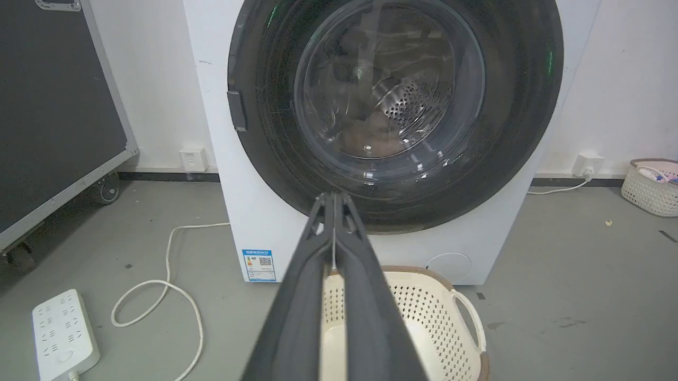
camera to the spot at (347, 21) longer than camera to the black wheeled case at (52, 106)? No
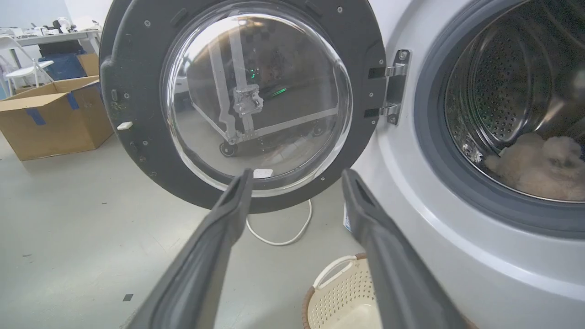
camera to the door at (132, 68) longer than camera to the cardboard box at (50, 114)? No
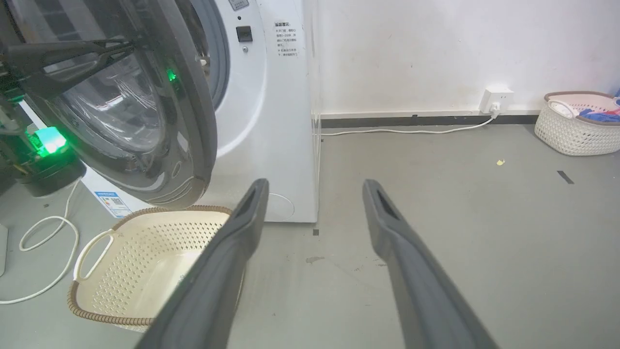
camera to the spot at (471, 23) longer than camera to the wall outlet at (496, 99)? No
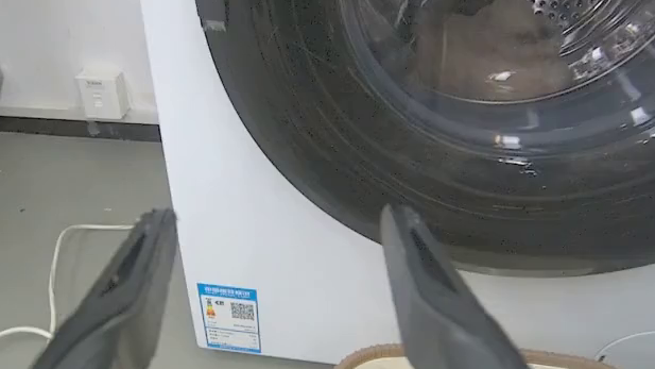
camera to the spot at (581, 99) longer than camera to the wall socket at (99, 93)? No
